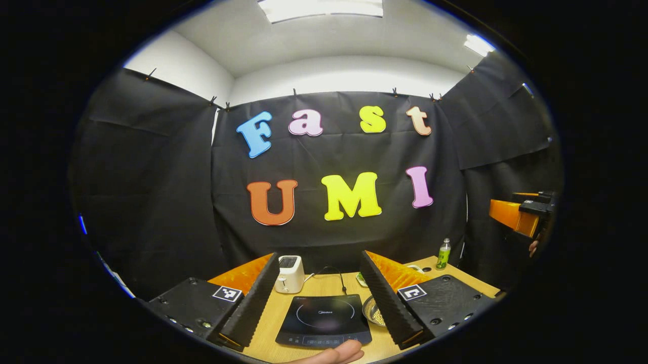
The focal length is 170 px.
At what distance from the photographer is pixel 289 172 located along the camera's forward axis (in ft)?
3.074

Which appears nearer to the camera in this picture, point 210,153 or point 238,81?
point 210,153

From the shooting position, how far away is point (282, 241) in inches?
32.86

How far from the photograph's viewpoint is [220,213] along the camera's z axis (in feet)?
2.741

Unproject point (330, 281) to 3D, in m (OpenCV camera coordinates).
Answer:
(0.043, 0.562, 0.685)

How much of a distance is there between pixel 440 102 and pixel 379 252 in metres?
1.532

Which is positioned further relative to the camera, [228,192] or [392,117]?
[392,117]

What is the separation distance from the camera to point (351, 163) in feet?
3.140

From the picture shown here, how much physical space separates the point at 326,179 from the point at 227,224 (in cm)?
68.2

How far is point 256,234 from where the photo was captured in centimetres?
83.5

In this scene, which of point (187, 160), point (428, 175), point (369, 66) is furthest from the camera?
point (369, 66)

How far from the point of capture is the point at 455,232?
0.770 metres

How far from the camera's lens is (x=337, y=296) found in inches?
19.86

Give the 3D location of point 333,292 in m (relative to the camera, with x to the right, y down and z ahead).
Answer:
(0.049, 0.550, 0.566)

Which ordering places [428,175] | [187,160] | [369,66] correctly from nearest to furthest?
[187,160] → [428,175] → [369,66]

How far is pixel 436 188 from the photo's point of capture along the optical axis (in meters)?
0.869

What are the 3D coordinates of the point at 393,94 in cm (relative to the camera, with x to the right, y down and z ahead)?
(58.7, -83.8, 104.6)

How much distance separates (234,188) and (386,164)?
95.2 cm

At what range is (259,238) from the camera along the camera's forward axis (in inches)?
32.74

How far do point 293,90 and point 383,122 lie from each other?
0.735 metres

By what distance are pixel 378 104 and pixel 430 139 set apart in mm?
480

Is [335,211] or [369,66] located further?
[369,66]

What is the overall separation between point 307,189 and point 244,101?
3.210ft
